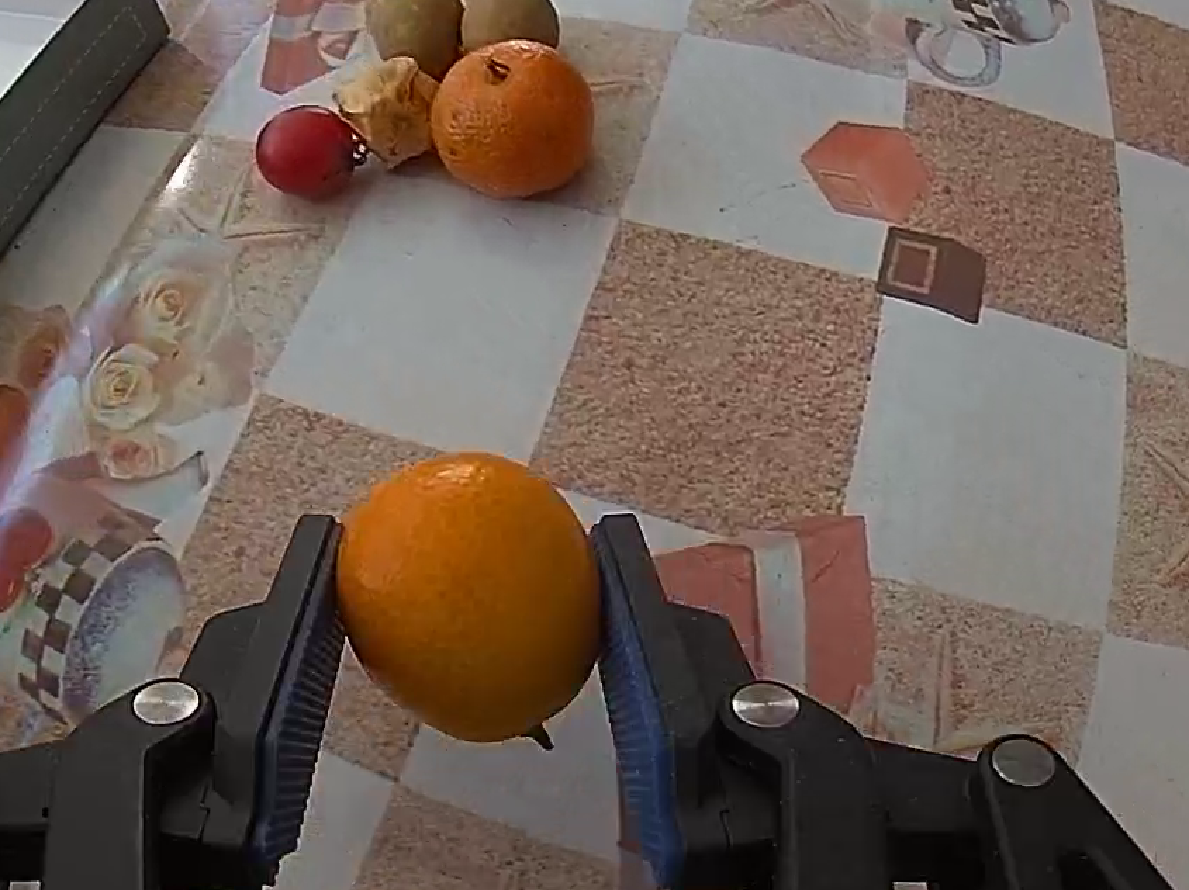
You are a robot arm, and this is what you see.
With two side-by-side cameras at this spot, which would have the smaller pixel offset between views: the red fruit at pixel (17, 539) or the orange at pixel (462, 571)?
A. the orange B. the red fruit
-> B
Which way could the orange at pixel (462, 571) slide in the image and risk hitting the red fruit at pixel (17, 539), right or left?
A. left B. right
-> A
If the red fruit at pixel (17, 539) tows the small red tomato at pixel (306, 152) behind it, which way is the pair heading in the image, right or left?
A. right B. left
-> B
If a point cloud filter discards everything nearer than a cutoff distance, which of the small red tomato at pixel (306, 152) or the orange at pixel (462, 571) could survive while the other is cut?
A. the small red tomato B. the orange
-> A
